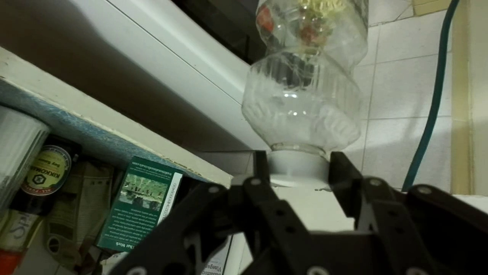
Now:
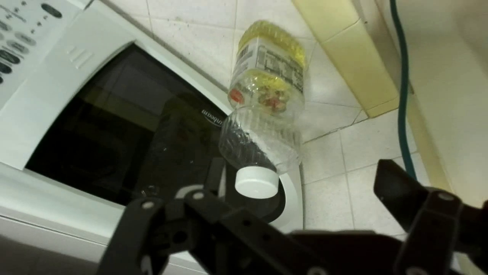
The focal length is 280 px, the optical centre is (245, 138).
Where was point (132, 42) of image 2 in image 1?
out of view
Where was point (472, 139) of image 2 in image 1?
out of view
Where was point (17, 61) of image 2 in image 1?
out of view
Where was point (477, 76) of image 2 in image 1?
out of view
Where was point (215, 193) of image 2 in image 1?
on the gripper
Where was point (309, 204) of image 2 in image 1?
hidden
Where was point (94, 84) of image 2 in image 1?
out of view
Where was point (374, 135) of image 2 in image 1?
[413, 32]
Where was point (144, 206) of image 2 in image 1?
on the gripper
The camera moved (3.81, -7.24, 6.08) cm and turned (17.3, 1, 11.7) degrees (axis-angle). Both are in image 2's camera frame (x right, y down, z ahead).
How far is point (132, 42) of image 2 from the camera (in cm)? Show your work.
Same point in image 1: out of view, so can't triangulate
Depth ≈ 32.3 cm
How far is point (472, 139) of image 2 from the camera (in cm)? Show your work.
Same point in image 1: out of view, so can't triangulate
Depth ≈ 34.5 cm
